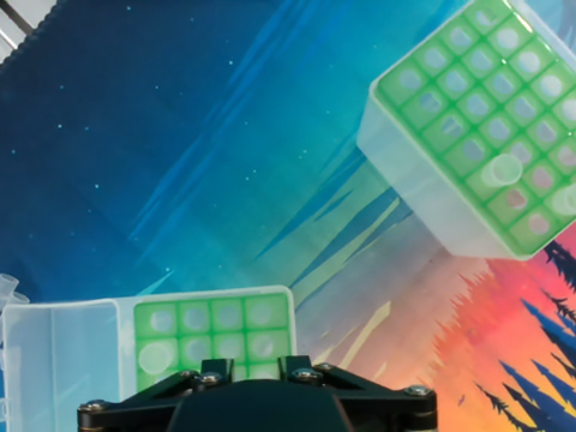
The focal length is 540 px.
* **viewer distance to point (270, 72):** 43.7 cm
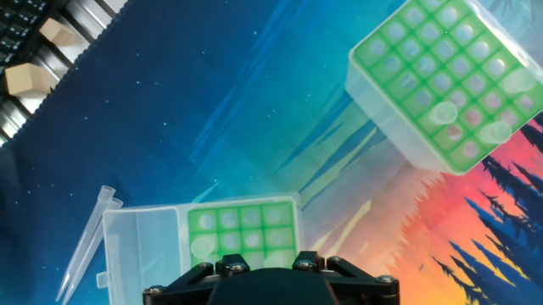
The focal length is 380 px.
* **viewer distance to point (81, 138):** 45.6 cm
